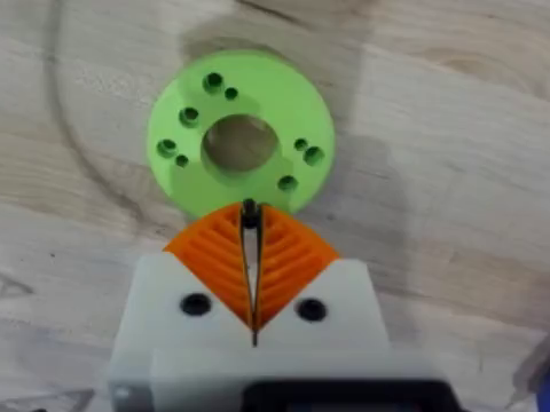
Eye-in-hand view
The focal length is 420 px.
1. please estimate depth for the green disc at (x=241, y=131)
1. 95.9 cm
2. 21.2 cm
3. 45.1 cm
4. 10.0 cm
2
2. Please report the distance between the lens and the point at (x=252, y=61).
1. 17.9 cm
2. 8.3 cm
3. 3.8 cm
1
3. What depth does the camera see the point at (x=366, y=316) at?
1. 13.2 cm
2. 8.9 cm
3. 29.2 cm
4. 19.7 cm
1
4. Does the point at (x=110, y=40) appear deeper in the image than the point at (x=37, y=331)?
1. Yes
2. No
2
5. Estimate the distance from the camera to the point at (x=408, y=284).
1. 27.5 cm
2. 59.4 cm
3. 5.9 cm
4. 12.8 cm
1
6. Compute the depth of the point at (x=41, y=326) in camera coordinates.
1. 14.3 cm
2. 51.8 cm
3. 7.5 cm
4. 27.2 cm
4
